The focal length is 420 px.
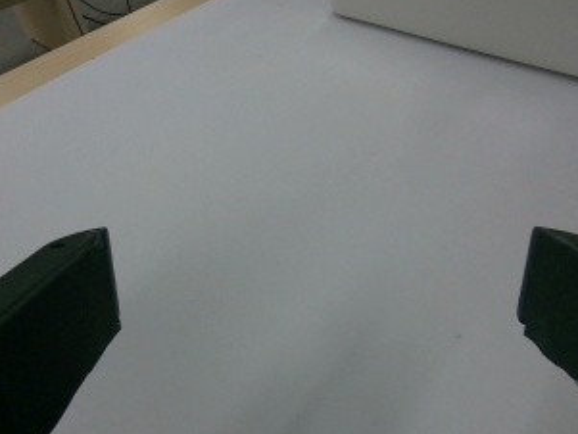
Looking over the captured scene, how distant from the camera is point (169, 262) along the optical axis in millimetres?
212

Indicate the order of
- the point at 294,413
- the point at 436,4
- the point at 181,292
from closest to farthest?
the point at 294,413, the point at 181,292, the point at 436,4

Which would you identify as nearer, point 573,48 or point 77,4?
point 573,48

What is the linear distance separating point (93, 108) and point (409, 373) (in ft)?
0.921

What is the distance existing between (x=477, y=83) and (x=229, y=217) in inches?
8.21

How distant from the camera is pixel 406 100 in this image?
29.2 centimetres

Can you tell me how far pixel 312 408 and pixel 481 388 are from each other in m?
0.067

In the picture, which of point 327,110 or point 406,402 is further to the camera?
point 327,110

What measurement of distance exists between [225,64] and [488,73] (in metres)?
0.204

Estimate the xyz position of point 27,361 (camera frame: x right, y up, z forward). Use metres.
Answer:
(-0.041, -0.023, 0.064)

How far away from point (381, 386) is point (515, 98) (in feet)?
0.739

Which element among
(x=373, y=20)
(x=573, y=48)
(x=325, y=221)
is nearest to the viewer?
(x=325, y=221)

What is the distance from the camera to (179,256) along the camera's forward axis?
214 mm

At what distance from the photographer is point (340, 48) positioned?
0.345 meters

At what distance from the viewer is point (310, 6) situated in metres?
0.404

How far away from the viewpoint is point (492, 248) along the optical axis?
0.678 ft

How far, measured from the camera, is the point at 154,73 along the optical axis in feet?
1.105

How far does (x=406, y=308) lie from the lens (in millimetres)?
188

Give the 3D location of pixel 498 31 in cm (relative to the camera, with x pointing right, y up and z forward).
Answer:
(15.0, 13.3, 29.7)

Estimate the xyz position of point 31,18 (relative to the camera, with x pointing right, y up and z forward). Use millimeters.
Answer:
(-998, 771, 1570)

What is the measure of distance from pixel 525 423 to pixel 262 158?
18.6 cm

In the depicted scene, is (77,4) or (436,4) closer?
(436,4)

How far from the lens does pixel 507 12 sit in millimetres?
284
